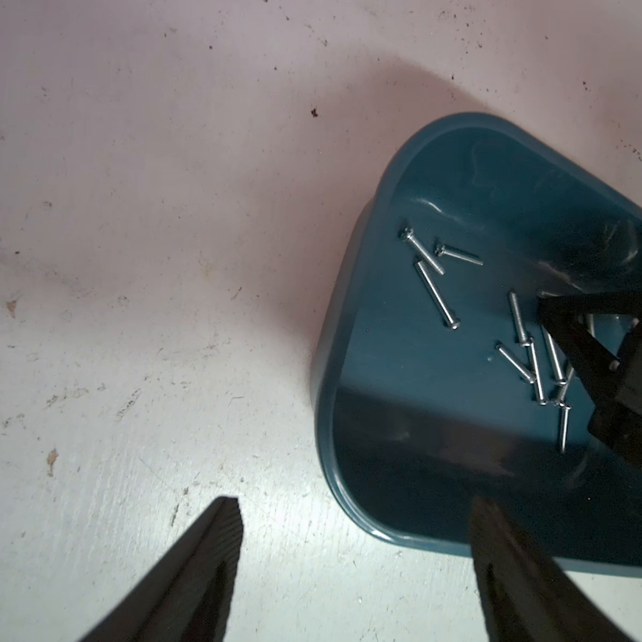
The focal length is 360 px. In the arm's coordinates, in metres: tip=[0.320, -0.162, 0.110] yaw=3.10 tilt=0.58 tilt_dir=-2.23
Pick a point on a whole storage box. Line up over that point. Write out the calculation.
Whole storage box: pixel (326, 389)
Going straight down, the gripper lands at: (318, 469)
Offset right in the image ≈ 0.003 m
Offset up in the image ≈ 0.026 m
Image right, in the arm's axes = (cos(yaw), sin(yaw)) = (cos(3.10), sin(3.10)) = (-0.999, 0.042)
Image up, in the arm's axes = (-sin(yaw), cos(yaw)) = (-0.042, -0.999)
Move = offset right * image right + offset up * image up = 0.003 * (-0.999, 0.042) + 0.026 * (-0.042, -0.999) = (-0.004, -0.026) m
Goal = tip + move = (0.320, -0.162) + (-0.004, -0.026) = (0.316, -0.188) m
Distance to move = sqrt((-0.004)^2 + (-0.026)^2) = 0.026 m
Lined up before the move (within 0.02 m)? 0.026 >= 0.02, so no
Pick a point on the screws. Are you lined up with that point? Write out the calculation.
Screws: pixel (433, 290)
Going straight down, the gripper lands at: (318, 469)
Offset right in the image ≈ 0.083 m
Offset up in the image ≈ 0.064 m
Image right, in the arm's axes = (cos(yaw), sin(yaw)) = (cos(3.10), sin(3.10)) = (-0.999, 0.042)
Image up, in the arm's axes = (-sin(yaw), cos(yaw)) = (-0.042, -0.999)
Move = offset right * image right + offset up * image up = 0.083 * (-0.999, 0.042) + 0.064 * (-0.042, -0.999) = (-0.086, -0.060) m
Goal = tip + move = (0.320, -0.162) + (-0.086, -0.060) = (0.234, -0.222) m
Distance to move = sqrt((-0.086)^2 + (-0.060)^2) = 0.105 m
Lined up (within 0.02 m)? 0.105 >= 0.02, so no
